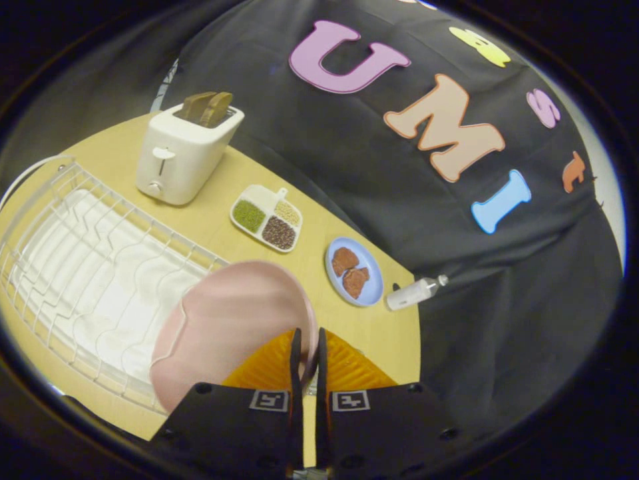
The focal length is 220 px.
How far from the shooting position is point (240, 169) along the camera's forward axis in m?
0.56

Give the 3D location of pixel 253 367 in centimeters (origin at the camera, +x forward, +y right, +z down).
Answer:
(8.2, -3.0, 6.9)

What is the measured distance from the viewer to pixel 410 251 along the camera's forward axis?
859 millimetres

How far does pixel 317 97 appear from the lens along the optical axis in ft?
1.74

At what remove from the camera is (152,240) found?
0.27 meters

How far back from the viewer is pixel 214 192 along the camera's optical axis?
454 mm

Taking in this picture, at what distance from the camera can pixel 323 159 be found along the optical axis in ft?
2.27

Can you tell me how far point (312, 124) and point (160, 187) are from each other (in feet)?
1.67

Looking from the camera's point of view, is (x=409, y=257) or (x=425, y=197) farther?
(x=409, y=257)

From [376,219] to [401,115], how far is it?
17.66 inches

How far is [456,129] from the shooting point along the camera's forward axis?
0.51m

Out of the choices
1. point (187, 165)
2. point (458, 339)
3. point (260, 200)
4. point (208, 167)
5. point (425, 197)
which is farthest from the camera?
point (458, 339)

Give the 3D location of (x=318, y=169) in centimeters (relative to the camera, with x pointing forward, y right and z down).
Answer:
(72.3, -0.2, -28.0)

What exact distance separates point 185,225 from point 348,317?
430 mm

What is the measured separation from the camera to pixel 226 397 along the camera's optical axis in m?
0.05

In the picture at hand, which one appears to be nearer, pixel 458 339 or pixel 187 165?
pixel 187 165

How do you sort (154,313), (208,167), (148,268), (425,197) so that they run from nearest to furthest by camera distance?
(154,313) < (148,268) < (208,167) < (425,197)

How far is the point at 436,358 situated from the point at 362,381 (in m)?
1.13

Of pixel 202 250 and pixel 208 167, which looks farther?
pixel 208 167

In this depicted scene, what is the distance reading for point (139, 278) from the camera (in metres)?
0.23

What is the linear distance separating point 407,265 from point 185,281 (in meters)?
0.87

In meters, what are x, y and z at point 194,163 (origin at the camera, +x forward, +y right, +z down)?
(0.286, -0.196, -0.143)

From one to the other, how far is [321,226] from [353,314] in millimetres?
290
